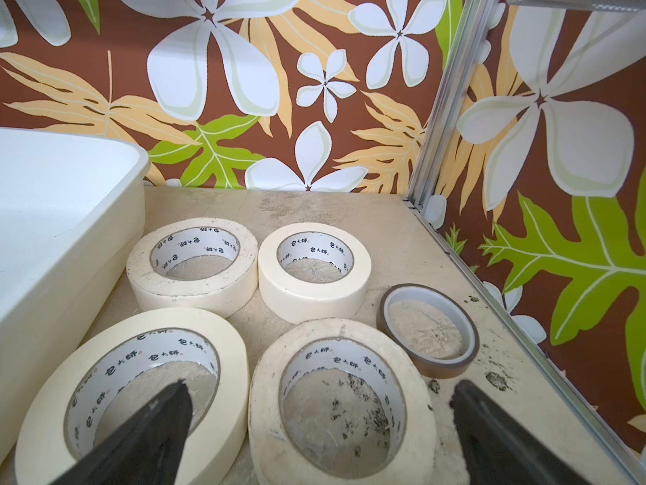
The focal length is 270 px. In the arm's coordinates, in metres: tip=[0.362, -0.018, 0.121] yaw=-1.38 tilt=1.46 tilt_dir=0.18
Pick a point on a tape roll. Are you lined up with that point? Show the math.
Tape roll: at (202, 236)
Going straight down, the gripper lands: below the picture
Offset right in the picture ~ -0.123 m
Offset up in the picture ~ 0.203 m
Picture right, in the arm's axes = (cos(yaw), sin(yaw)) = (cos(-1.38), sin(-1.38)) = (0.190, -0.982)
Picture up, in the arm's axes = (-sin(yaw), cos(yaw)) = (0.982, 0.190)
Move = offset right * picture right + offset up * picture up = -0.123 * (0.190, -0.982) + 0.203 * (0.982, 0.190) = (0.176, 0.159) m
Goal = tip + move = (0.362, -0.018) + (0.176, 0.159) = (0.538, 0.141) m
Length of the move = sqrt(0.176**2 + 0.159**2) = 0.237 m
Lined up (within 0.02 m)? 0.237 >= 0.02, so no
